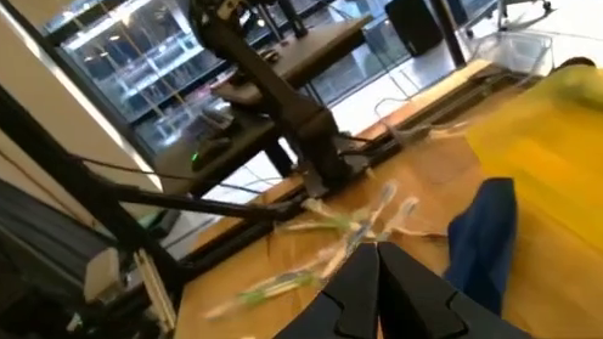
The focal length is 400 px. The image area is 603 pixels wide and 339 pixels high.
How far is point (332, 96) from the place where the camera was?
12.482 ft

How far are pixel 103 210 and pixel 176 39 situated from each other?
3147mm

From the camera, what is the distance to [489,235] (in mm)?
399

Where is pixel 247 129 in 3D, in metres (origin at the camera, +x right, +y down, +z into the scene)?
(-0.152, -0.115, 1.168)

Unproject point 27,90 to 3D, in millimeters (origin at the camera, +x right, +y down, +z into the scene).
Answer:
(-2067, -593, 3237)

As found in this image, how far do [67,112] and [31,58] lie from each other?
43.4 centimetres

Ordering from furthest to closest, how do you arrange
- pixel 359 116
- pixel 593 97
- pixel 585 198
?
pixel 359 116, pixel 593 97, pixel 585 198

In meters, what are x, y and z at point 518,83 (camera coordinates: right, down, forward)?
(0.387, -0.155, 0.669)

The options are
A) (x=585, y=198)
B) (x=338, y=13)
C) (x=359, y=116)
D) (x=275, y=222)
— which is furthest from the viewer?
(x=338, y=13)

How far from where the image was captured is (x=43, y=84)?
3.253m

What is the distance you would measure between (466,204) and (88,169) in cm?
58.6

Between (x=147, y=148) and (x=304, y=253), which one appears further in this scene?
(x=147, y=148)

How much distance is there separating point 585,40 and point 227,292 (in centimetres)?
280.7

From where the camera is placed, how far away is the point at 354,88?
12.499 ft

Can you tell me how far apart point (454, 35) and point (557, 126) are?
2313mm

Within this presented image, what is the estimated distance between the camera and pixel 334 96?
3810 millimetres

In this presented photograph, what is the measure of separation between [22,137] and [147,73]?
10.470 ft

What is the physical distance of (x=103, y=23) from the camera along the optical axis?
11.116 ft

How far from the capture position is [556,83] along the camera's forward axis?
525mm

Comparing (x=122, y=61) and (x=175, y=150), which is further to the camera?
(x=122, y=61)

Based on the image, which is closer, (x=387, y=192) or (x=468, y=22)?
(x=387, y=192)

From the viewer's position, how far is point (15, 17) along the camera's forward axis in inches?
126.90

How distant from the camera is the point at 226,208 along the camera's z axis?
0.726 meters
